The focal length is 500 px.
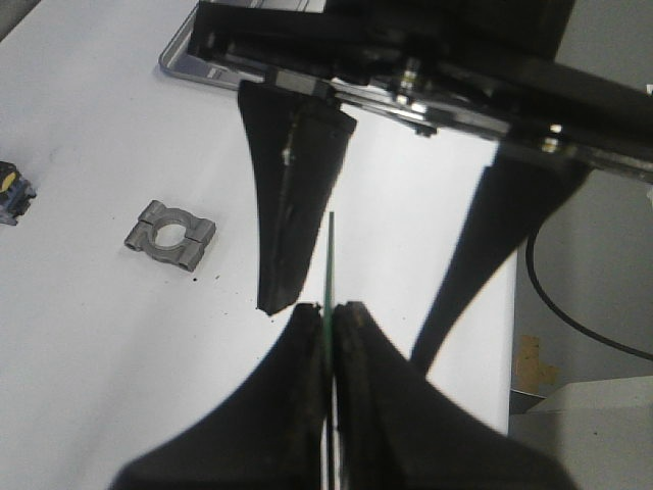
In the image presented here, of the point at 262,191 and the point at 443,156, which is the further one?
the point at 443,156

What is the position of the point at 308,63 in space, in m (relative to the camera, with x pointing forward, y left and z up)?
(0.150, 0.006, 0.047)

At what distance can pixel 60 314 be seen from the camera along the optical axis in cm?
32.9

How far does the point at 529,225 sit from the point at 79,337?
0.294 m

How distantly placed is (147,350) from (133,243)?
7.6cm

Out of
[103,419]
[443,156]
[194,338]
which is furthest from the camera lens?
[443,156]

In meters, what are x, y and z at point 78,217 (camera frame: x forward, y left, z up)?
(0.370, 0.183, 0.003)

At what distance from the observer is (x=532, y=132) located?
12.2 cm

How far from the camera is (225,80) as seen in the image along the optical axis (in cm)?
45.1

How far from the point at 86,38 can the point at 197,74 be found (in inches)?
4.87

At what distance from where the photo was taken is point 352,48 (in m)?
0.148

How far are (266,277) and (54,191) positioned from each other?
0.972ft

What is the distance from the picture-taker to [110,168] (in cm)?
39.6

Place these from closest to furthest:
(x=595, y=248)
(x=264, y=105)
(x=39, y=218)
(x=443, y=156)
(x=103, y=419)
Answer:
1. (x=264, y=105)
2. (x=103, y=419)
3. (x=39, y=218)
4. (x=443, y=156)
5. (x=595, y=248)

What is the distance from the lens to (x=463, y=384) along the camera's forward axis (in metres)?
0.310

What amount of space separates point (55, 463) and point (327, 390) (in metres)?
0.251

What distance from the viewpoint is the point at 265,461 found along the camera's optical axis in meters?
0.058

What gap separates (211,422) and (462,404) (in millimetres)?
266

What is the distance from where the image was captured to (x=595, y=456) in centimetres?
61.6

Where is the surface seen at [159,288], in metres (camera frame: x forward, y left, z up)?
(0.341, 0.114, -0.045)

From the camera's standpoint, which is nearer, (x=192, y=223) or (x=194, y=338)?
(x=194, y=338)

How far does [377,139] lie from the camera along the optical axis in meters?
0.421

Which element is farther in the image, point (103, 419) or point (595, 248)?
point (595, 248)
